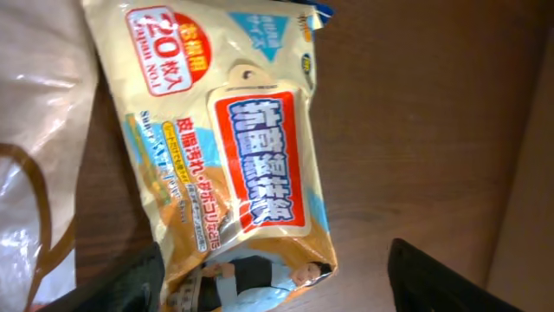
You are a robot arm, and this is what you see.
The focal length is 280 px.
straight-line distance the spot at 527,259 to the spot at 247,241 (inches) ... 24.7
depth reading for the spot at 151,27 (inches) ... 5.1
the spot at 497,16 to the spot at 502,20 straight line (inches) ... 0.7
depth reading for the spot at 527,259 (inches) ... 21.0
the spot at 247,241 depth from viewpoint (inches) ... 7.0
